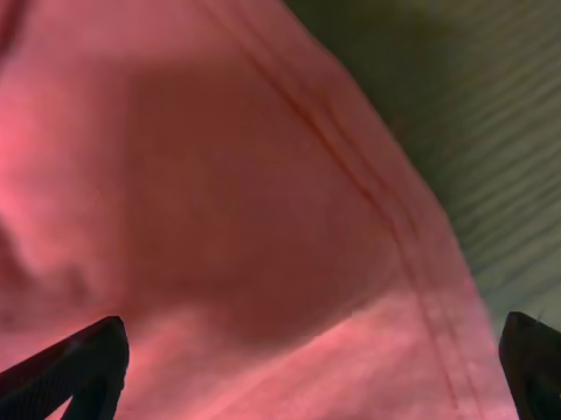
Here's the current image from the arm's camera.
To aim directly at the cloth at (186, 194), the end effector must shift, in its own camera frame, up.
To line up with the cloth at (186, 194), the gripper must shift left.
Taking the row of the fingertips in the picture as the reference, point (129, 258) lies above it.
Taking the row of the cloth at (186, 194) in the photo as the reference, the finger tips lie below it.
